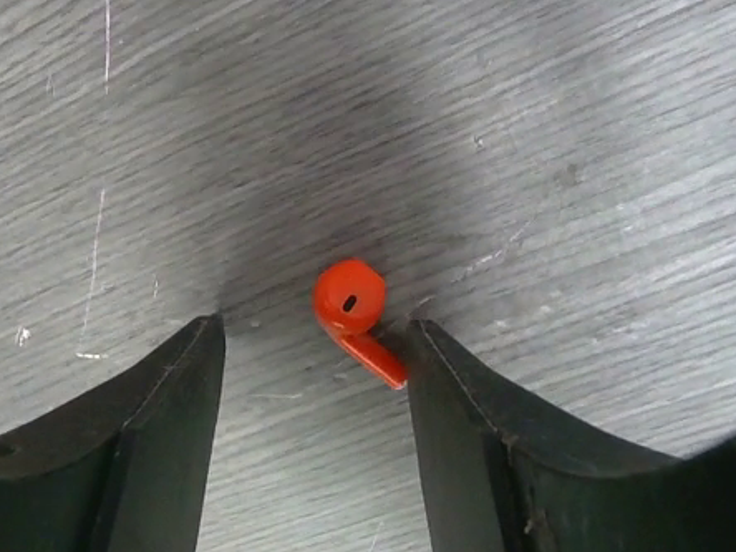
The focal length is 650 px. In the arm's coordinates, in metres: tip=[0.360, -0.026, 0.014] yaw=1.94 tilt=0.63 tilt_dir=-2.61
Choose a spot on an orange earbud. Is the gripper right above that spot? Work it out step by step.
Orange earbud: at (352, 289)
Spot straight below the gripper: (315, 326)
Error right in the picture ~ 0.009 m
Error up in the picture ~ 0.012 m
Picture right, in the arm's axes = (cos(yaw), sin(yaw)) = (cos(1.94), sin(1.94)) = (-0.361, 0.933)
Picture up, in the arm's axes = (-sin(yaw), cos(yaw)) = (-0.933, -0.361)
Move = error right * picture right + error up * picture up = 0.009 * (-0.361, 0.933) + 0.012 * (-0.933, -0.361) = (-0.014, 0.004) m
Goal = tip + move = (0.360, -0.026) + (-0.014, 0.004) = (0.346, -0.022) m
Distance to move = sqrt((-0.014)**2 + 0.004**2) = 0.015 m
Lined up (within 0.02 m)? 0.015 < 0.02, so yes
